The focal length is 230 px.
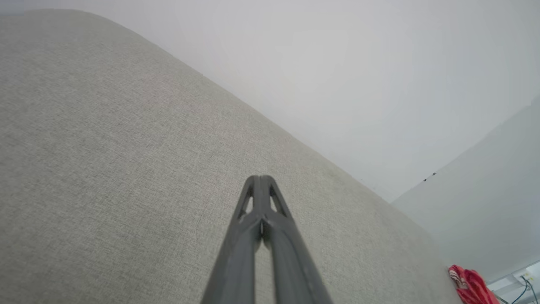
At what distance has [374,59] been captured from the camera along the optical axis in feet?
1.95

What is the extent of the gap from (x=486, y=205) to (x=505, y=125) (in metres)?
0.38

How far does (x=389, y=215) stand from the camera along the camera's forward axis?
518 mm

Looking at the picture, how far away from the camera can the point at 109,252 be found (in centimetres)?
15.7

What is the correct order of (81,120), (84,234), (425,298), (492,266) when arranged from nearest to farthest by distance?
(84,234) < (81,120) < (425,298) < (492,266)

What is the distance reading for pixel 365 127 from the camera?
0.71 meters

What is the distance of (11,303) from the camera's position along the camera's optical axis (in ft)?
0.37

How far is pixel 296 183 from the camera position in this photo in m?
0.35

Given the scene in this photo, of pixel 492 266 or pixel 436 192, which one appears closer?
pixel 436 192

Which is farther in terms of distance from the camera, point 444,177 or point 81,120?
point 444,177

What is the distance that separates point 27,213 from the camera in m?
0.14

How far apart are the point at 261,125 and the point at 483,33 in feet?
1.97

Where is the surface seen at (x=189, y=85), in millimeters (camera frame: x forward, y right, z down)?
(384, -138, -114)

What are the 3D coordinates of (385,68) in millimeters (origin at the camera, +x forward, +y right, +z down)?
(608, 306, -221)

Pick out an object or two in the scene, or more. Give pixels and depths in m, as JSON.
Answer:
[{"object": "garment", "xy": [474, 294], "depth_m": 0.450}]

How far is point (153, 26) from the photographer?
545 mm

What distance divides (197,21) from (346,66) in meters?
0.39

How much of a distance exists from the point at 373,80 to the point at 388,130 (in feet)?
0.58
